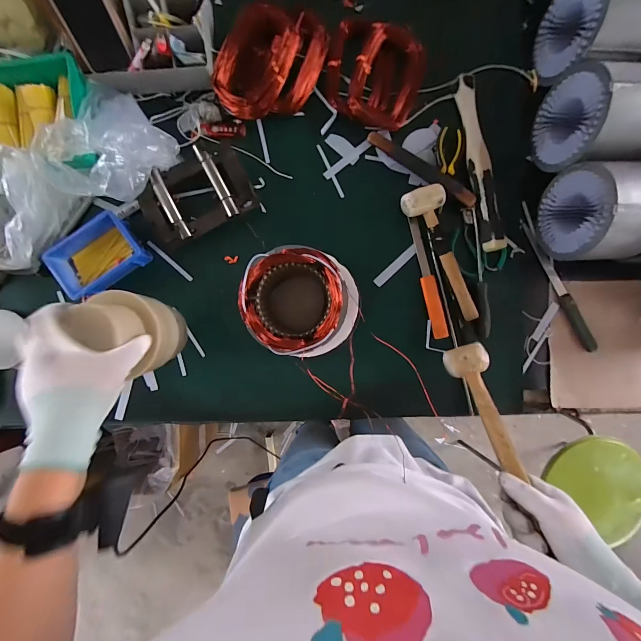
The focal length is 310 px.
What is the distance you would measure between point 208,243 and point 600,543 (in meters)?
0.662

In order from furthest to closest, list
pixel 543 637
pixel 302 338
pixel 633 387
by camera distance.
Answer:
pixel 633 387 → pixel 302 338 → pixel 543 637

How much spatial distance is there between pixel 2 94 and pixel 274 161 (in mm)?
478

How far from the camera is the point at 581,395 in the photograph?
61.4 centimetres

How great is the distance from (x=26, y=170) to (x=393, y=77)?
2.103 ft

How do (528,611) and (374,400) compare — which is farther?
(374,400)

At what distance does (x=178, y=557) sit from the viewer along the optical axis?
1.253 m

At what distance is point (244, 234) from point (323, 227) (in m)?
0.150

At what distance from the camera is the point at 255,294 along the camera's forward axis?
1.469 ft

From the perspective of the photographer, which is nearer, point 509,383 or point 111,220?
point 111,220

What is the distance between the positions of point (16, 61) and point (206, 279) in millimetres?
473

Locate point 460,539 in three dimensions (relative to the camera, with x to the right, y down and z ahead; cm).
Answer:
(10.6, 16.6, 23.7)

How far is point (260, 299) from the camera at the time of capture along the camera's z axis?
0.467 metres

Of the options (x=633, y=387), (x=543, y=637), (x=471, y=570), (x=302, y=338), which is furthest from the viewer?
(x=633, y=387)

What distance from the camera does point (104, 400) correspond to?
0.322 metres

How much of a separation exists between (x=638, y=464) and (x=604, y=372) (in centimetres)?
66.2

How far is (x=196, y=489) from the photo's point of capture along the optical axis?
1.330m

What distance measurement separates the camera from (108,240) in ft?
1.871

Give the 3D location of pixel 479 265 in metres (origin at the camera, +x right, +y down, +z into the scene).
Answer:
(0.301, -0.103, 0.589)

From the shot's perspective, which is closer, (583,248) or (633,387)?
(583,248)

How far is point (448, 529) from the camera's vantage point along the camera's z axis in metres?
0.252

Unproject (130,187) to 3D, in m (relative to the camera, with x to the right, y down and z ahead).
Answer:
(-0.308, -0.215, 0.505)

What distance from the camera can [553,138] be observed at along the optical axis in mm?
564
